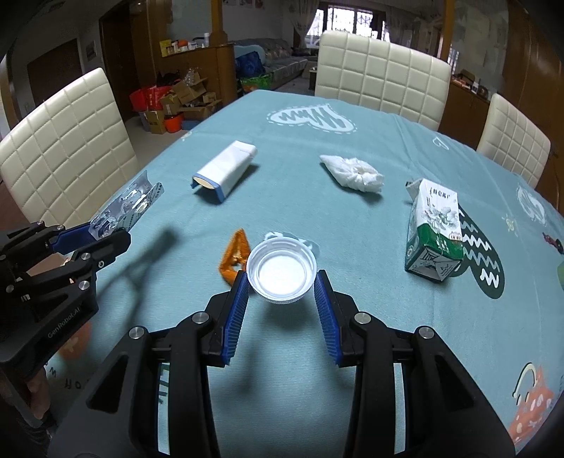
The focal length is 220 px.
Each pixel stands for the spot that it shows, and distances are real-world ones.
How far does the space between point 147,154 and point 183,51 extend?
1.182 metres

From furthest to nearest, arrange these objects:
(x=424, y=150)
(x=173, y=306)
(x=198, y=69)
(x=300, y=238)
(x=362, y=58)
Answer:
(x=198, y=69), (x=362, y=58), (x=424, y=150), (x=300, y=238), (x=173, y=306)

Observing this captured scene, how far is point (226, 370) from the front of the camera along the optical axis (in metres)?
0.124

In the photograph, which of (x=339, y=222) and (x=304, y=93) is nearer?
(x=339, y=222)

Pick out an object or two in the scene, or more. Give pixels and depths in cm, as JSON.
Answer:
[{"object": "blister pack", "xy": [132, 206], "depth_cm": 14.4}, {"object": "white plastic lid", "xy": [281, 270], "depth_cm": 12.8}]

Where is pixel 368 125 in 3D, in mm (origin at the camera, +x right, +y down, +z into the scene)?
(171, -198, 371)

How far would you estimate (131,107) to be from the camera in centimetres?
236.7

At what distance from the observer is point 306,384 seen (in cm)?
11.8

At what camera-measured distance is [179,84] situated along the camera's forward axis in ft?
5.381

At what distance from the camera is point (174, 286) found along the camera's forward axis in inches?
6.41

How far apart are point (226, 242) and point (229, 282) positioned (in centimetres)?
4.4

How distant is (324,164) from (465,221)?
0.216 meters

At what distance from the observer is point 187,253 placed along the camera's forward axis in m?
0.184

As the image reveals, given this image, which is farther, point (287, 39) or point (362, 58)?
point (287, 39)

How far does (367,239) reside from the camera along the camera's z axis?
7.80 inches

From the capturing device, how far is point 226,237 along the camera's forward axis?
19.7 cm

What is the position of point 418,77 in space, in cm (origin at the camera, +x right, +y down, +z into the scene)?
(38.1, -41.5, 40.7)

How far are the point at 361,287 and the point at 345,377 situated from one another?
0.075 m
